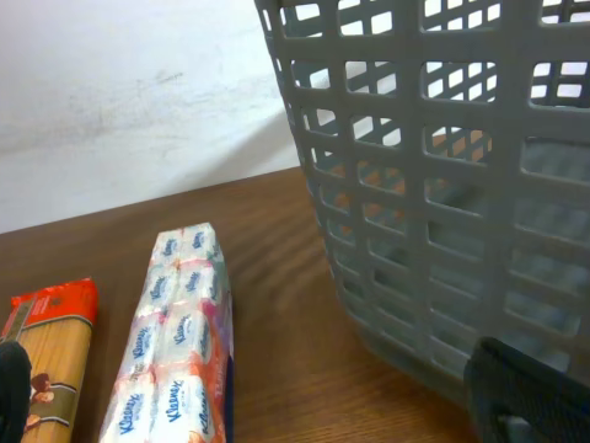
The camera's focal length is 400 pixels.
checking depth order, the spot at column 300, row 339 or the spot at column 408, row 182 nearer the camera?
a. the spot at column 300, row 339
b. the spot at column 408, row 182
b.
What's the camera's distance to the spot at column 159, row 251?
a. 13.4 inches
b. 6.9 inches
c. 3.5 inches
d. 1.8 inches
a.
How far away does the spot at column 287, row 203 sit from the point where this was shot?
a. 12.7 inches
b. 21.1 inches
b.
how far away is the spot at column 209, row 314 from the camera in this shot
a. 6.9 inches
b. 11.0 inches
b.
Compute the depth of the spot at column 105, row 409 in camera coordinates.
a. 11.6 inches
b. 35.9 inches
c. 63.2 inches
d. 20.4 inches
a.
